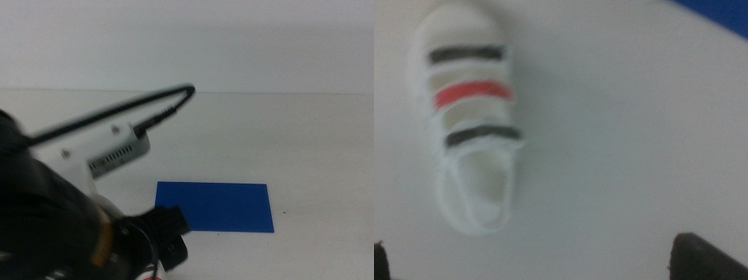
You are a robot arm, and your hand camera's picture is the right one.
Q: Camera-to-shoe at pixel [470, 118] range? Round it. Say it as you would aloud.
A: Twenty-three centimetres.
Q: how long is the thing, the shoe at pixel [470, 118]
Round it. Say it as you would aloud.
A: Thirteen centimetres.
